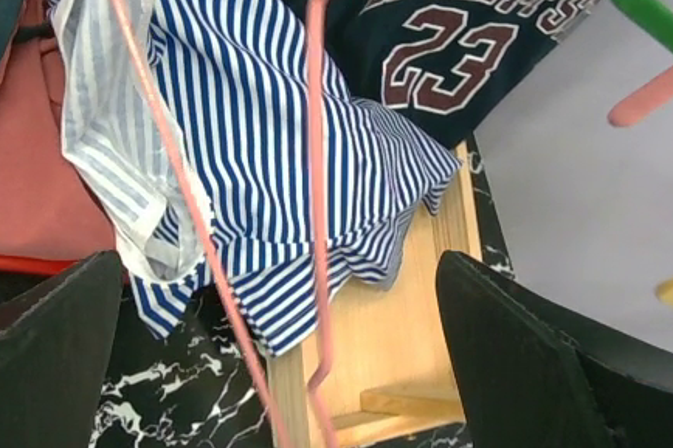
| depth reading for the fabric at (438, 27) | 519 millimeters |
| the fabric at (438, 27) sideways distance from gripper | 135 millimeters right |
